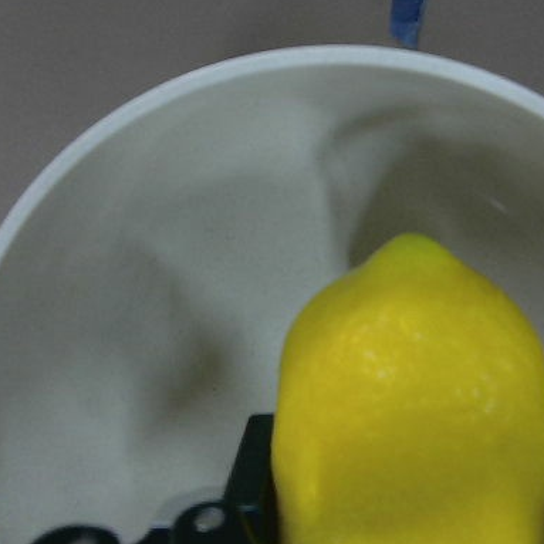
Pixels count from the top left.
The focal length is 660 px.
the lemon less than 6 cm from the end effector fingertips
A: Yes
B: No
A
